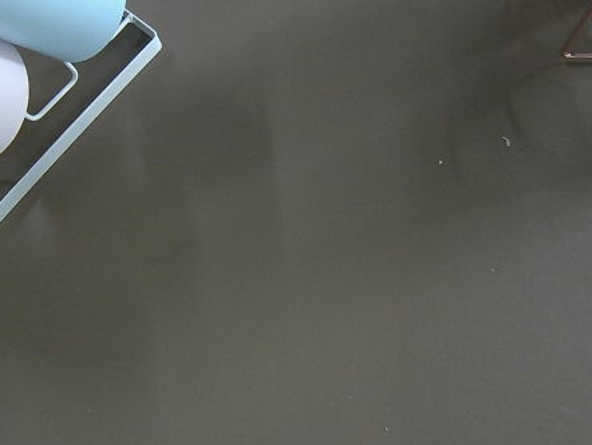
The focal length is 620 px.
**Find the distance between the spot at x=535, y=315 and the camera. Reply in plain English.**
I'd estimate 38.2 cm.

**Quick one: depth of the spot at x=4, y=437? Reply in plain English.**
Depth: 37.8 cm.

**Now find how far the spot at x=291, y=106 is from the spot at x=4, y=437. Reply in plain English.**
Somewhere around 27.5 cm.

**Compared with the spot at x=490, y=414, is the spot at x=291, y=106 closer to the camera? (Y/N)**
N

